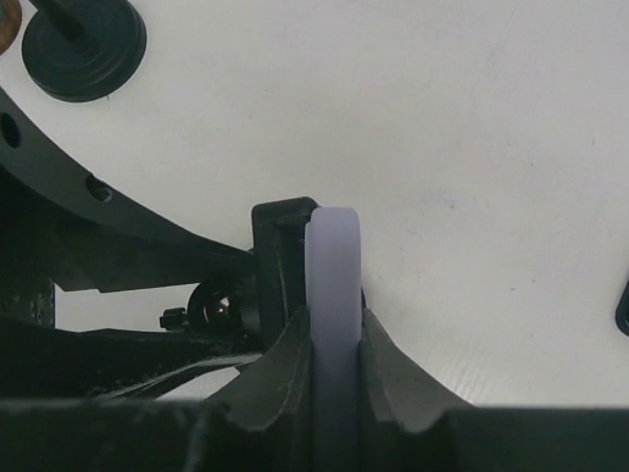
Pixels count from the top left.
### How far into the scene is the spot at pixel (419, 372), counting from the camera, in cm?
9.1 cm

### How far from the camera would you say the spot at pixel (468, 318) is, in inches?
13.4 in

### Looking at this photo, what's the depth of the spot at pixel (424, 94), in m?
0.398 m

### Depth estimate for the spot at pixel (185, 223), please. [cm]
39.8 cm

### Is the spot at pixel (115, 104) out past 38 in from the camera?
no

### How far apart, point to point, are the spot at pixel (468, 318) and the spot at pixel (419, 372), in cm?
26.9 cm

